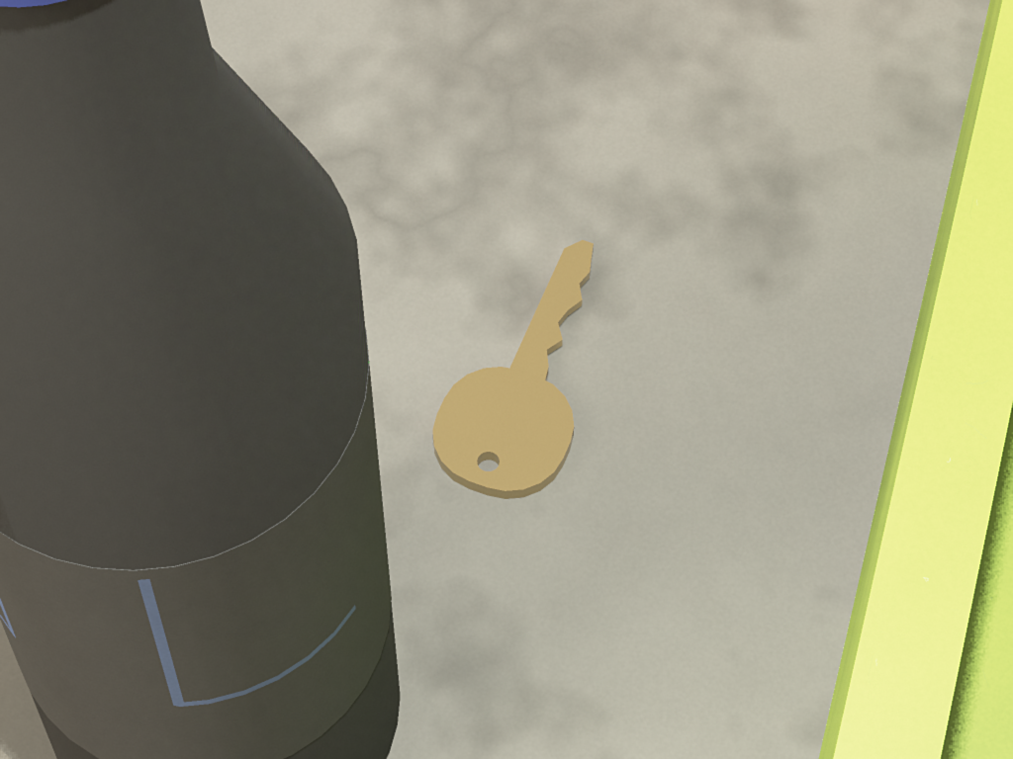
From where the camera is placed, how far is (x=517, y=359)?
0.492 meters

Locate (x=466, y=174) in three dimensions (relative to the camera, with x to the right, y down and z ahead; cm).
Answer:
(-0.8, -3.9, 51.5)

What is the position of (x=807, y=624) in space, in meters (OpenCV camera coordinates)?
(0.052, 0.043, 0.469)

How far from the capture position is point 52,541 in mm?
343

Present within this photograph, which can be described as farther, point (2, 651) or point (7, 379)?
point (2, 651)

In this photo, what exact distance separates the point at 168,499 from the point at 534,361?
0.168 m

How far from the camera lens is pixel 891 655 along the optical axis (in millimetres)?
336

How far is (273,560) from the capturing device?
0.358 m

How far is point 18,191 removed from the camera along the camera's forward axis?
0.975 ft

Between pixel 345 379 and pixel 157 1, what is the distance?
76mm

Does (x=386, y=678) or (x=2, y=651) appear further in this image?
(x=2, y=651)

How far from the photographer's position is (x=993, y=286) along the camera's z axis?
1.188 feet

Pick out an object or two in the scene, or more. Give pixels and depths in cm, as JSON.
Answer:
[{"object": "key", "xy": [515, 402], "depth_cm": 48.7}]

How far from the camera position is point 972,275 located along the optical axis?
36.3cm

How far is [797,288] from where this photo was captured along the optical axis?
1.648ft

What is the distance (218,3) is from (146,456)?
22.7 cm

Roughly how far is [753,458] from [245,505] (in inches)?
6.44
